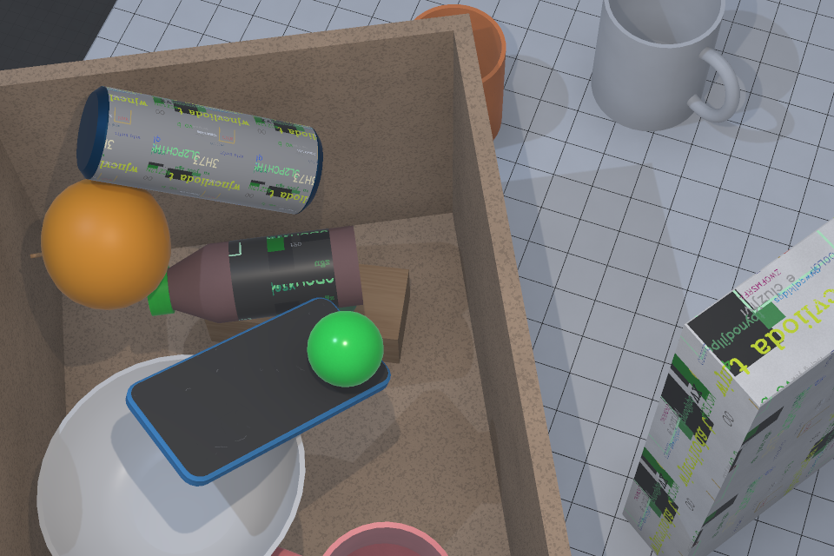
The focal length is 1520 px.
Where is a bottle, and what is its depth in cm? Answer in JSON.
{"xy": [262, 276], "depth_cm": 90.6}
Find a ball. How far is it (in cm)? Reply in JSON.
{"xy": [345, 348], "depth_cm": 83.3}
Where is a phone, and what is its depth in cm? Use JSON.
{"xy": [242, 396], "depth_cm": 84.0}
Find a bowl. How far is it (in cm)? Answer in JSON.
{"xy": [143, 495], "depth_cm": 87.9}
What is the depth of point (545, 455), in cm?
77.1
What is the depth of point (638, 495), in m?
0.94
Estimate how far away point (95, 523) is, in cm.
86.5
